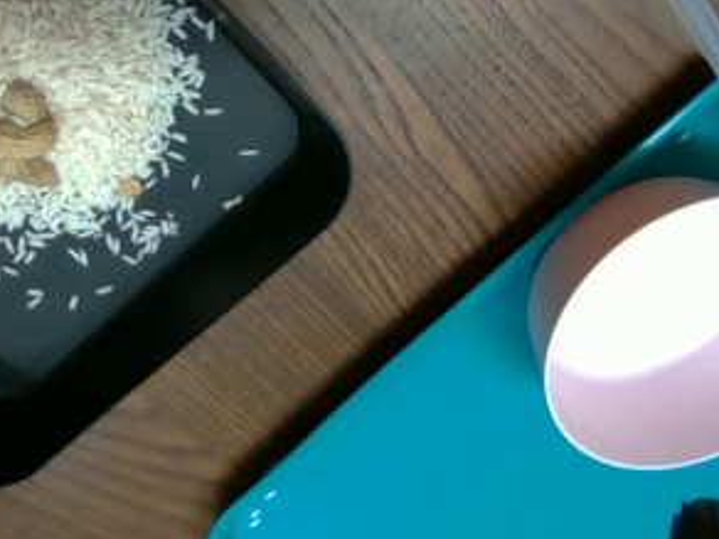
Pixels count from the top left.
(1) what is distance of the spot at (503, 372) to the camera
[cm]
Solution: 35.7 centimeters
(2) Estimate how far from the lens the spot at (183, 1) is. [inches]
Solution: 9.8 inches
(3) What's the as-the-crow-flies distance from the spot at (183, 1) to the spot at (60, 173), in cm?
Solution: 7.1 centimeters
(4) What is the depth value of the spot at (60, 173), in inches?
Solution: 10.3 inches
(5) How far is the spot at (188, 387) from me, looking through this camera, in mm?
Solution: 328 millimeters
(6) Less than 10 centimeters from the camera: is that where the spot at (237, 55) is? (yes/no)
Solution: no
